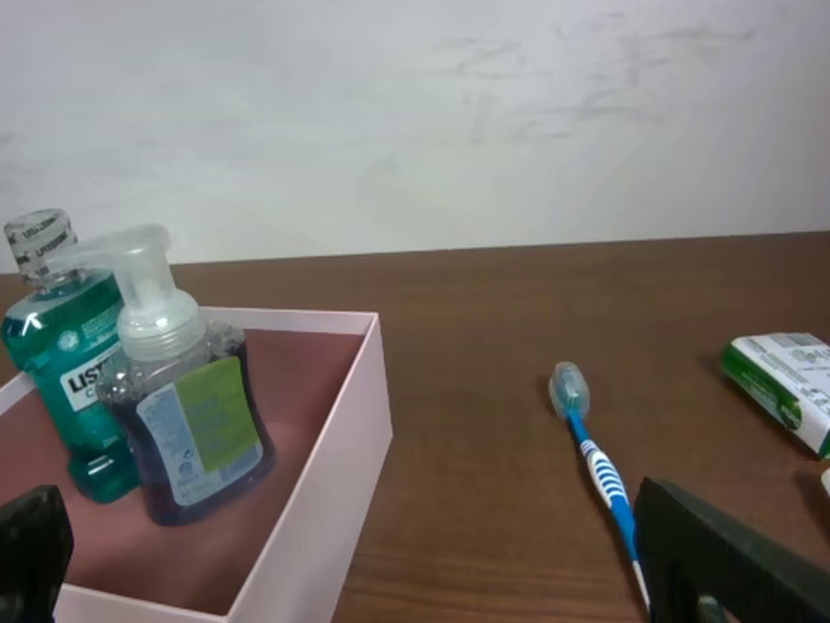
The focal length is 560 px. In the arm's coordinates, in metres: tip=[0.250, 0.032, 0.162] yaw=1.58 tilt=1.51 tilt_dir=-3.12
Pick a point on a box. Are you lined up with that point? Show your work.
Box: at (823, 397)
Going straight down, the gripper lands: below the picture
Error right in the picture ≈ 0.248 m
Error up in the picture ≈ 0.182 m
Picture right, in the arm's axes = (cos(yaw), sin(yaw)) = (cos(1.58), sin(1.58)) = (-0.009, 1.000)
Picture up, in the arm's axes = (-sin(yaw), cos(yaw)) = (-1.000, -0.009)
Move = error right × picture right + error up × picture up = 0.248 × (-0.009, 1.000) + 0.182 × (-1.000, -0.009) = (-0.184, 0.246) m
Goal = tip + move = (0.250, 0.032) + (-0.184, 0.246) = (0.066, 0.278) m
Distance to move = √((-0.184)² + 0.246²) = 0.307 m
Lined up (within 0.02 m)? 0.307 ≥ 0.02, so no
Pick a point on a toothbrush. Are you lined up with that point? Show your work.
Toothbrush: at (568, 381)
Going straight down, the gripper lands: below the picture
Error right in the picture ≈ 0.126 m
Error up in the picture ≈ 0.229 m
Picture right, in the arm's axes = (cos(yaw), sin(yaw)) = (cos(1.58), sin(1.58)) = (-0.009, 1.000)
Picture up, in the arm's axes = (-sin(yaw), cos(yaw)) = (-1.000, -0.009)
Move = error right × picture right + error up × picture up = 0.126 × (-0.009, 1.000) + 0.229 × (-1.000, -0.009) = (-0.230, 0.124) m
Goal = tip + move = (0.250, 0.032) + (-0.230, 0.124) = (0.020, 0.156) m
Distance to move = √((-0.230)² + 0.124²) = 0.261 m
Lined up (within 0.02 m)? 0.261 ≥ 0.02, so no
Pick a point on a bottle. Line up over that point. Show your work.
Bottle: at (59, 338)
Going straight down, the gripper lands: below the picture
Error right in the picture ≈ -0.157 m
Error up in the picture ≈ 0.183 m
Picture right, in the arm's axes = (cos(yaw), sin(yaw)) = (cos(1.58), sin(1.58)) = (-0.009, 1.000)
Picture up, in the arm's axes = (-sin(yaw), cos(yaw)) = (-1.000, -0.009)
Move = error right × picture right + error up × picture up = -0.157 × (-0.009, 1.000) + 0.183 × (-1.000, -0.009) = (-0.182, -0.159) m
Goal = tip + move = (0.250, 0.032) + (-0.182, -0.159) = (0.068, -0.127) m
Distance to move = √((-0.182)² + (-0.159)²) = 0.242 m
Lined up before moving (within 0.02 m)? 0.242 ≥ 0.02, so no
